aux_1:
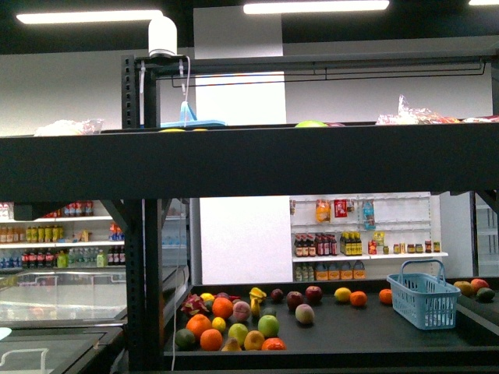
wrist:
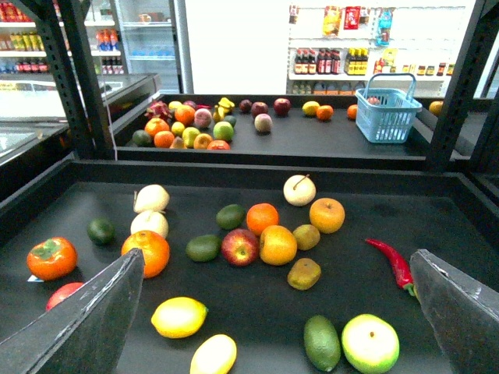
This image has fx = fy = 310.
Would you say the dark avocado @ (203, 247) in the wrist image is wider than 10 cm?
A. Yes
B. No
B

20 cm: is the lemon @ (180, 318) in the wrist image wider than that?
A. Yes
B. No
B

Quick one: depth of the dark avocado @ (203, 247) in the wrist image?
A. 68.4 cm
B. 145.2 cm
A

